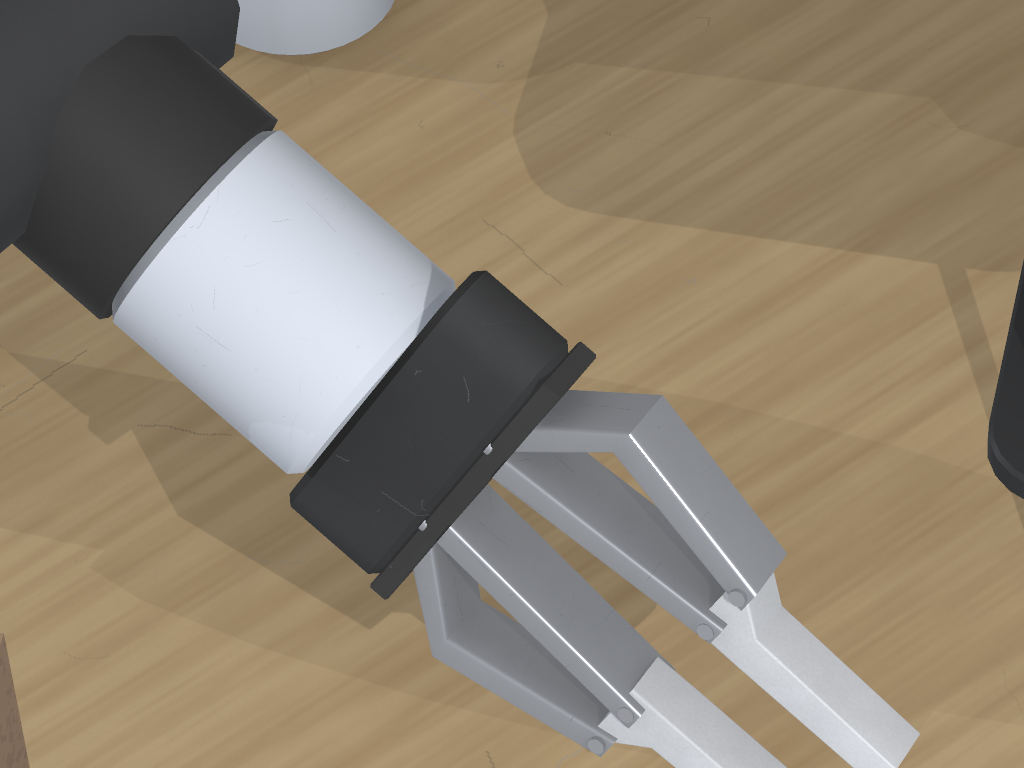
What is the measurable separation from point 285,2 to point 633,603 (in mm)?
279

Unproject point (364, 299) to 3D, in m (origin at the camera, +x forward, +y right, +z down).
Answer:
(1.051, -0.037, -0.021)

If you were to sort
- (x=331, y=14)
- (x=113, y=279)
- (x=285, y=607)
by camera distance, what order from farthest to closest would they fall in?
(x=331, y=14) > (x=285, y=607) > (x=113, y=279)

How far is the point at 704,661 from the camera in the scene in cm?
131.7

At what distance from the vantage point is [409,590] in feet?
4.395

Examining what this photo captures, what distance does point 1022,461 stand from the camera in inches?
38.26

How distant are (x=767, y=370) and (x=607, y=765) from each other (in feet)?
0.563

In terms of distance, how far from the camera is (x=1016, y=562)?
1340mm

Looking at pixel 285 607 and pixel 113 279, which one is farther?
pixel 285 607

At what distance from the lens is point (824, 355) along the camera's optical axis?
140.2cm

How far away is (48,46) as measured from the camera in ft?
3.421

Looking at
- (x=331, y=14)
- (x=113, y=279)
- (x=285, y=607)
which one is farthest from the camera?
(x=331, y=14)

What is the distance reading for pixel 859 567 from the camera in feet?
4.397

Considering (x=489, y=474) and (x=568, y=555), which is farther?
(x=568, y=555)

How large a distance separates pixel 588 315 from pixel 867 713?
0.376 meters

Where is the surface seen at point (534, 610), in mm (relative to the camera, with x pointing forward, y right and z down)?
(1079, 6, 58)

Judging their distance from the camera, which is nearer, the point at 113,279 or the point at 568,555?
the point at 113,279

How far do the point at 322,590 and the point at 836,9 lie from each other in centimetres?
31.9

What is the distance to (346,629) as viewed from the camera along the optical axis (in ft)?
4.363

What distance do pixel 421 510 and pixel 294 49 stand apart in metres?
0.451

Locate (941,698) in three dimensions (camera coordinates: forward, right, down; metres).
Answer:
(1.304, 0.133, 0.098)

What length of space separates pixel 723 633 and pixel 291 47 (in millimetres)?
494

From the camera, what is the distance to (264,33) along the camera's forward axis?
1495 mm
